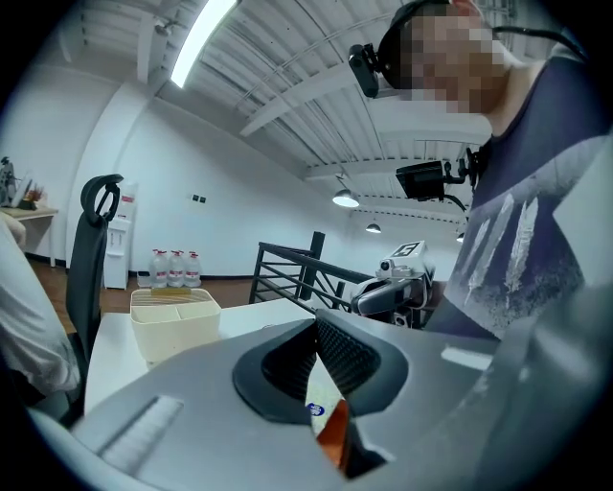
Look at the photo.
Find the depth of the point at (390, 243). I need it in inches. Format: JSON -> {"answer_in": 149.6}
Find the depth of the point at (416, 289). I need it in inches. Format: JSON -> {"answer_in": 7.8}
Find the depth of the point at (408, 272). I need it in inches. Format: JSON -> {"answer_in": 8.7}
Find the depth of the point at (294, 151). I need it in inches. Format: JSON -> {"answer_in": 117.5}
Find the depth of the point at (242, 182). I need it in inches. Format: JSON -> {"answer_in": 97.4}
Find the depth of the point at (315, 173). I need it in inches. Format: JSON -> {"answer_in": 133.8}
